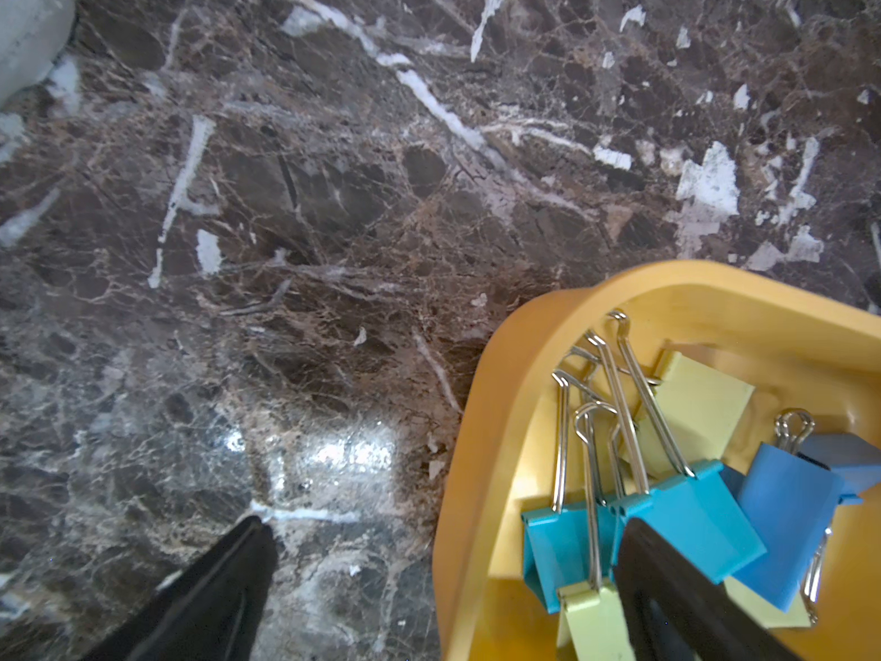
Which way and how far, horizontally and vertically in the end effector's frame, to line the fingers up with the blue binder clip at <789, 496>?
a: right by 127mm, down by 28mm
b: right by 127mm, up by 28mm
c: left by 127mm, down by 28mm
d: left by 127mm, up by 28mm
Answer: a: right by 127mm, down by 28mm
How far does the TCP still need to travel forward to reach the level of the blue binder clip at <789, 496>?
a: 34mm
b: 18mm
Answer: a: 34mm
